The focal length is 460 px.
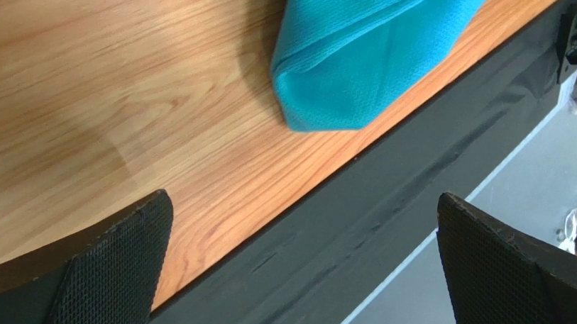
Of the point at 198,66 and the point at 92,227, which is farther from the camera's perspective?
the point at 198,66

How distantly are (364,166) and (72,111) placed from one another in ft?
0.513

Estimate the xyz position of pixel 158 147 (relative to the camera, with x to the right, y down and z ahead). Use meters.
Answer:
(-0.045, -0.005, 0.160)

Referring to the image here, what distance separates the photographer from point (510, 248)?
0.094 metres

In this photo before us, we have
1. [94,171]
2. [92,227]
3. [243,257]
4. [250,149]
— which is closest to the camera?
[92,227]

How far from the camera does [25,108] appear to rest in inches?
4.98

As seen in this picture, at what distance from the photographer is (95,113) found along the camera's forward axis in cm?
14.0

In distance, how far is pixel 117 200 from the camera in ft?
0.522

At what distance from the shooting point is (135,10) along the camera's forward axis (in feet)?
0.440

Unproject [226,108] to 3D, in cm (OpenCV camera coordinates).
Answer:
(-2.3, -2.0, 17.2)

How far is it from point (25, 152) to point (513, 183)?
1.394ft

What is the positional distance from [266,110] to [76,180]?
2.96 inches

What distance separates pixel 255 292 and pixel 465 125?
0.599ft

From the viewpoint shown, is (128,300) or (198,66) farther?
(198,66)

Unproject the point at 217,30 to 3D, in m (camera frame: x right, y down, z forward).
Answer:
(-0.024, -0.045, 0.155)

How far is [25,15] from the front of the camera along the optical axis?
0.382 ft

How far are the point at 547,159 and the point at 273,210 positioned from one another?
39.0 cm

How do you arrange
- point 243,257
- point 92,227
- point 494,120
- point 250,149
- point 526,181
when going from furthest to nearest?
point 526,181, point 494,120, point 243,257, point 250,149, point 92,227

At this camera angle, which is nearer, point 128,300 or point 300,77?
point 128,300

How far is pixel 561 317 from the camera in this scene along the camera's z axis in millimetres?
74

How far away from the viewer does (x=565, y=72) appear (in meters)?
0.385

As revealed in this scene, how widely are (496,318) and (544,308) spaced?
2.2 centimetres

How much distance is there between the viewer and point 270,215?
0.716 ft
